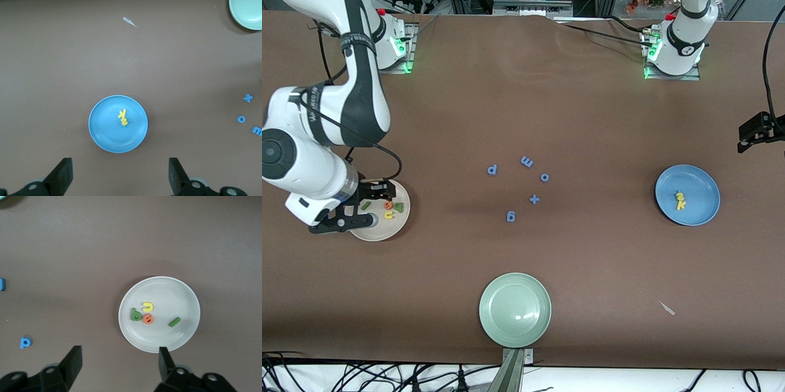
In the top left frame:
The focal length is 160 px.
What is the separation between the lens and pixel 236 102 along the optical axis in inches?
22.72

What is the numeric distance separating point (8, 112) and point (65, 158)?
1.800ft

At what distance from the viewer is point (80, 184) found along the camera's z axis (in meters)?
0.58

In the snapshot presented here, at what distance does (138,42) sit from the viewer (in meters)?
0.55

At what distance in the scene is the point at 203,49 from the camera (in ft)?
1.84

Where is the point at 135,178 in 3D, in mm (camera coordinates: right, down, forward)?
(16, 290, 585)

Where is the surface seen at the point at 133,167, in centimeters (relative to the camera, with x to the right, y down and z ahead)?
(0.8, 25.1, 58.3)

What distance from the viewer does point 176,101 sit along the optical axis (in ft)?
1.87

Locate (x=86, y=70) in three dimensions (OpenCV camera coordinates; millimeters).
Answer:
(-151, -94, 555)

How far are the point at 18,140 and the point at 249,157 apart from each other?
828 millimetres

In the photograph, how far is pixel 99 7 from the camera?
0.54 metres

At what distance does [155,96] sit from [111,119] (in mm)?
168

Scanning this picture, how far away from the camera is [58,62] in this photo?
0.55 meters

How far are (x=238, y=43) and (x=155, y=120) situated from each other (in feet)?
1.28

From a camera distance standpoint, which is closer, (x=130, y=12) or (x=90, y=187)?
(x=130, y=12)

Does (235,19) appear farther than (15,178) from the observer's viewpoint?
No

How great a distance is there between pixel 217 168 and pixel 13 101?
2.495 ft

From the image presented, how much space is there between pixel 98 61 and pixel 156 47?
20.2 cm

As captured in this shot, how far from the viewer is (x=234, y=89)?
0.57 m

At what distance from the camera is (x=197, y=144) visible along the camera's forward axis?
1.914 ft
